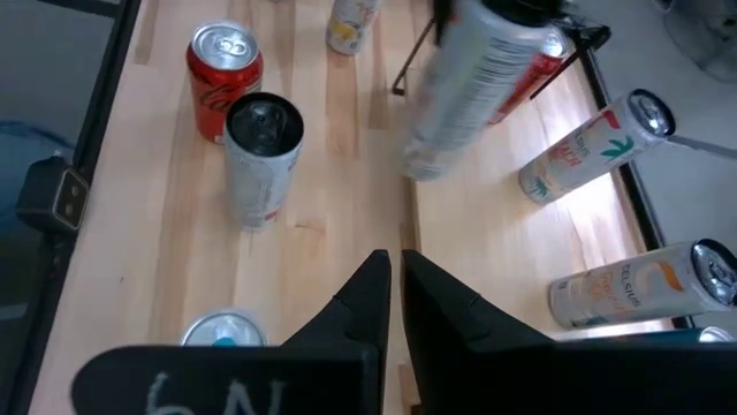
Query: Looking at this photo, what's the depth of the surface at column 677, row 77, in mm?
Result: 2425 millimetres.
Query: Looking at this photo, what's the depth of the surface at column 257, row 104, in mm?
Result: 269 millimetres.
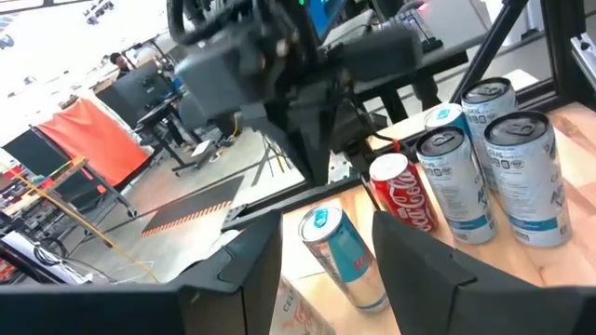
Query: Looking at this photo, what's the depth of the surface at column 209, row 221, in mm?
Result: 2836 millimetres.
Query: Looking at this photo, what's the depth of the surface at column 42, row 22, in mm?
Result: 4339 millimetres.
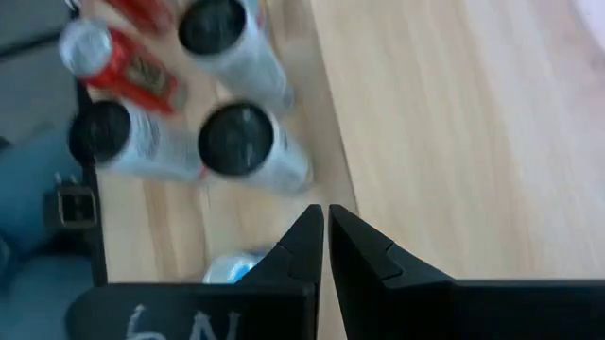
Query: Looking at this photo, what's the depth of the surface at column 106, row 76, in mm?
Result: 279 millimetres.
Query: Looking at this photo, what's the depth of the surface at column 262, row 68, in mm?
Result: 254 millimetres.
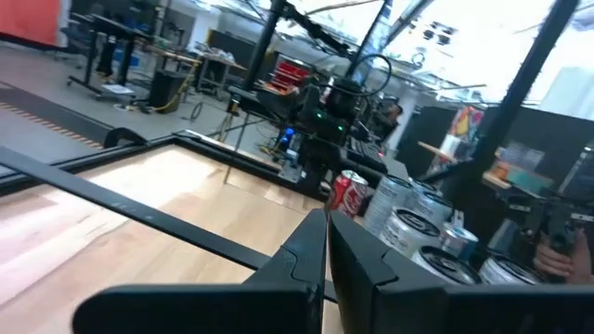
Query: Looking at this photo, what's the depth of the surface at column 542, row 33, in mm?
Result: 640 millimetres.
Query: Looking at this photo, what's the depth of the surface at column 120, row 61, in mm?
Result: 4267 millimetres.
